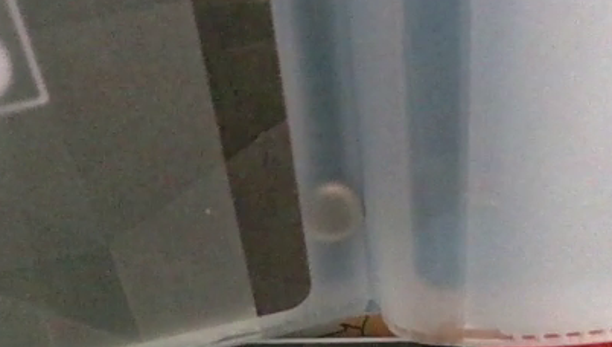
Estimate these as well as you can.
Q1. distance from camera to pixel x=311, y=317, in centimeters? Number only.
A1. 6.9

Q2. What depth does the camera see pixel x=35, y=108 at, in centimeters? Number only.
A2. 5.2

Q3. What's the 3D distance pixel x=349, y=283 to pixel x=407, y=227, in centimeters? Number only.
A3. 1.0

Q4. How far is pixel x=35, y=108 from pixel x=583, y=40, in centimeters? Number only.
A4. 4.3

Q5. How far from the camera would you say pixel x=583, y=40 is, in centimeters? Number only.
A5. 5.2

